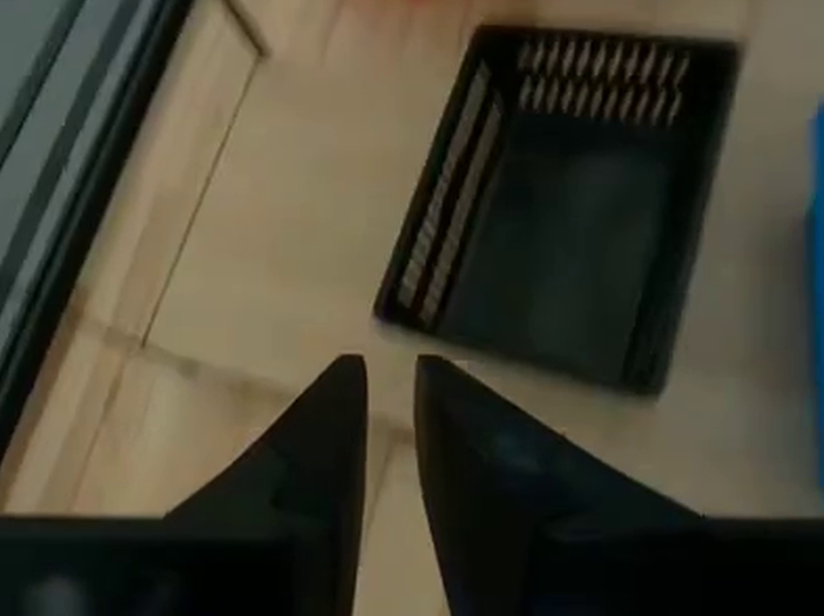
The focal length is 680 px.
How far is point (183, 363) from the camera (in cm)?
37.7
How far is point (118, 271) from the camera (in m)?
0.468
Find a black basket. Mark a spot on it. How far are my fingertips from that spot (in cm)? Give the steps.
Where the fingertips would meet: pixel (401, 394), depth ~ 11.0 cm
Black basket: pixel (546, 250), depth ~ 32.7 cm
Ahead = object depth - fingertip depth = 32.7 - 11.0 = 21.7 cm
Right of the fingertips ~ 9.0 cm
Down from the fingertips ~ -3.1 cm
Distance = sqrt(ahead**2 + right**2 + down**2) = sqrt(21.7**2 + 9.0**2 + (-3.1)**2) = 23.7 cm
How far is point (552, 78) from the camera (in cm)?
33.1
